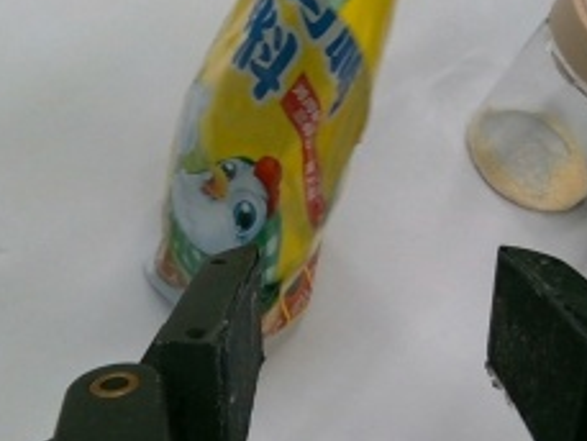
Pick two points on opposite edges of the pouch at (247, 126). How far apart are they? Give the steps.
True span ~ 5.2 cm
Edge pixels: (186, 107), (347, 159)
Span in pixels = sqrt((347 - 186)**2 + (159 - 107)**2) = 169 px
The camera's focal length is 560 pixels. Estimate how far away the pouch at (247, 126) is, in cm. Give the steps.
Depth = focal length * true span / span in pixels = 560 * 5.2 / 169 = 17.2 cm
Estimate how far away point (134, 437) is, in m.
0.062
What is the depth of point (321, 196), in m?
0.170
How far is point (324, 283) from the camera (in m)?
0.255
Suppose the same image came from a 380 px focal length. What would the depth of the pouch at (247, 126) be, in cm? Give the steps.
Depth = focal length * true span / span in pixels = 380 * 5.2 / 169 = 11.7 cm
